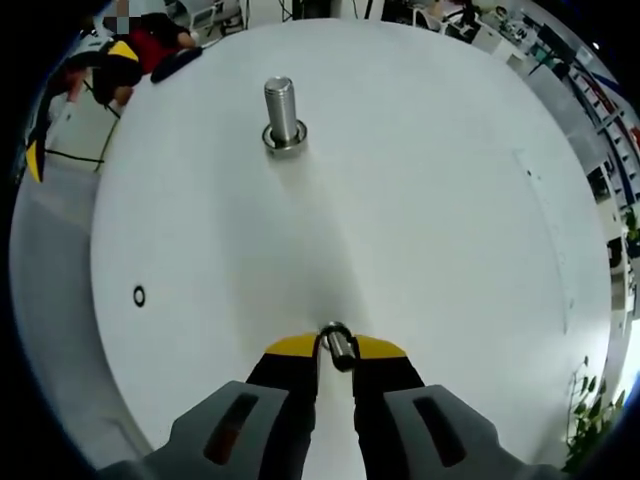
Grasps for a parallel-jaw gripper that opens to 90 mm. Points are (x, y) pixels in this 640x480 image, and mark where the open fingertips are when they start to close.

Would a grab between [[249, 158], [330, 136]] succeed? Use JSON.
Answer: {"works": false, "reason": "misses"}

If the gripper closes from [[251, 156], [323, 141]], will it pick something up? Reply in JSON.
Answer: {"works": false, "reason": "misses"}

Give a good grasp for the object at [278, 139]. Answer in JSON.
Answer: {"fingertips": [[255, 121], [310, 111]]}

